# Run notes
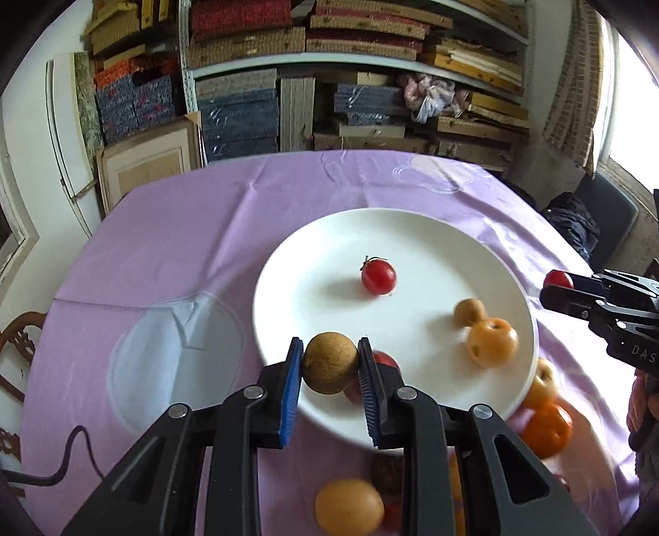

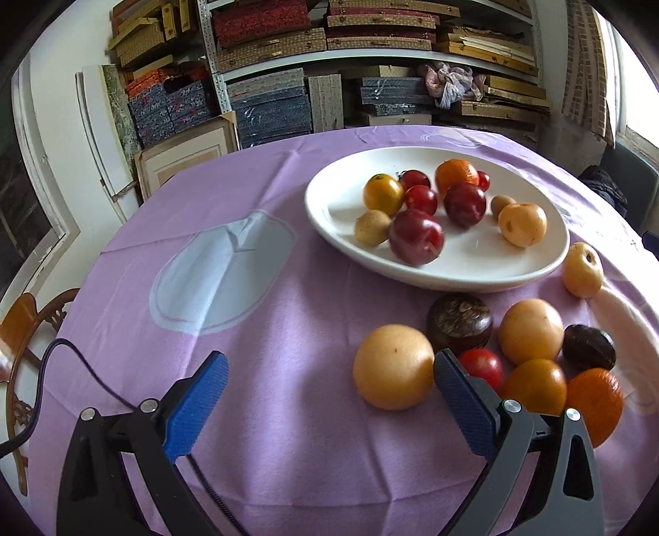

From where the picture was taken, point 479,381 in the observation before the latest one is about 6.8 inches away.
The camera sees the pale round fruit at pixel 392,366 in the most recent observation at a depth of 4.2 inches.
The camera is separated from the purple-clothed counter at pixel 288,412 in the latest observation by 4.8 inches.
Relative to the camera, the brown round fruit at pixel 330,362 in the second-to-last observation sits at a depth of 4.0 inches.
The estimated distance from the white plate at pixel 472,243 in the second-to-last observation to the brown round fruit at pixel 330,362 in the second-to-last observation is 9.5 inches.
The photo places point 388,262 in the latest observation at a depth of 5.6 inches.
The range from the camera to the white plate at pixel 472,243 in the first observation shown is 10.3 inches.
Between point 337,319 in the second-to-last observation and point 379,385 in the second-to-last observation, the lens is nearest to point 379,385 in the second-to-last observation.
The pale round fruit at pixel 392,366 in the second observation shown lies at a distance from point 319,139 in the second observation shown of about 21.6 inches.
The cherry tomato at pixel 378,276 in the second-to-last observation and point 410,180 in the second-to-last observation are 12.3 inches apart.
